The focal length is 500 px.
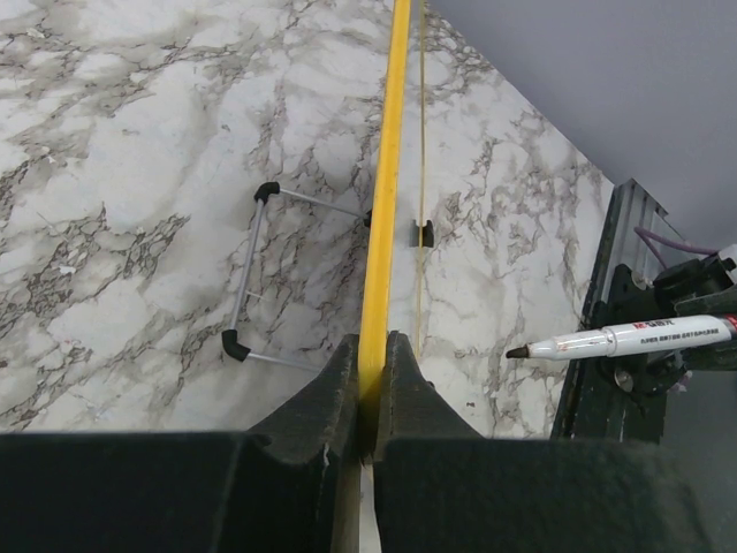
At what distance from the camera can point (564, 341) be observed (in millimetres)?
150

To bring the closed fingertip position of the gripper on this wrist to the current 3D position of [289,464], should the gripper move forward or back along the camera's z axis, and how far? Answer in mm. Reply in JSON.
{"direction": "back", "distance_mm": 104}

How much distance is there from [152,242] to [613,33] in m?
0.668

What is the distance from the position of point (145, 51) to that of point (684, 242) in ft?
2.707

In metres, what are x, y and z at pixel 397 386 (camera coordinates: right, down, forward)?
(0.006, 0.022, 0.102)

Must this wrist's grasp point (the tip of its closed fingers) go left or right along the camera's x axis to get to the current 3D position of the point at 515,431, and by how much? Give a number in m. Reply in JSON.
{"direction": "right", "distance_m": 0.134}

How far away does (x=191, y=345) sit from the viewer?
348 mm

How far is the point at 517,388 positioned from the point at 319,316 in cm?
21.2

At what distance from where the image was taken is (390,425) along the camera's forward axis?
3.24 inches

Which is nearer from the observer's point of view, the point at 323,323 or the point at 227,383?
the point at 227,383

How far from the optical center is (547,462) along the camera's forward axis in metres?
0.033

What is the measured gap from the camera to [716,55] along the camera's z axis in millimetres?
636

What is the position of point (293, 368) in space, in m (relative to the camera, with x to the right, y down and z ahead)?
(-0.056, 0.068, 0.376)

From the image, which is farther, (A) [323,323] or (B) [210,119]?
(B) [210,119]

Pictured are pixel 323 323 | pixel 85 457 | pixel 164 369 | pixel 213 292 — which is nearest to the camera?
pixel 85 457

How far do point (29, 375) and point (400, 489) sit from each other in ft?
1.089

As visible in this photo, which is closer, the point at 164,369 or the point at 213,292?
the point at 164,369

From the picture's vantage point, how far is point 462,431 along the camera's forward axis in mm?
78

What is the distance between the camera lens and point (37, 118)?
36.9 centimetres

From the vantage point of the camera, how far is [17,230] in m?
0.329

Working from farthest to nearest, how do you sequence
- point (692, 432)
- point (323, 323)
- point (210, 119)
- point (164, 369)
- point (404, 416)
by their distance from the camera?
1. point (692, 432)
2. point (210, 119)
3. point (323, 323)
4. point (164, 369)
5. point (404, 416)

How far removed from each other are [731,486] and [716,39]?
57.0cm

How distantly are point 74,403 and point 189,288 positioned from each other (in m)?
0.103

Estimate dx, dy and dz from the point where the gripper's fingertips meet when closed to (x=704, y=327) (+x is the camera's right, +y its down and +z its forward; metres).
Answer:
(0.110, -0.004, 0.009)

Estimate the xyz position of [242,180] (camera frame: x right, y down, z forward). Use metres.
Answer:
(-0.106, -0.081, 0.431)

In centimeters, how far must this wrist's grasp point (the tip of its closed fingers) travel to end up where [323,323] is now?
26.0

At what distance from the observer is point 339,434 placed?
8.0cm
